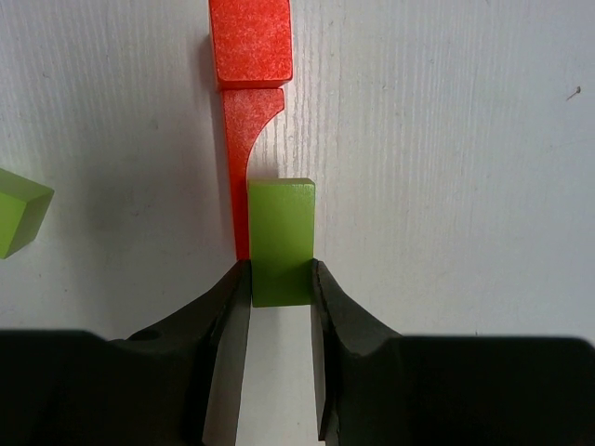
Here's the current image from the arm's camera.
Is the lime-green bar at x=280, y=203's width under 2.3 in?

Yes.

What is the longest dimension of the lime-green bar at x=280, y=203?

2.0 in.

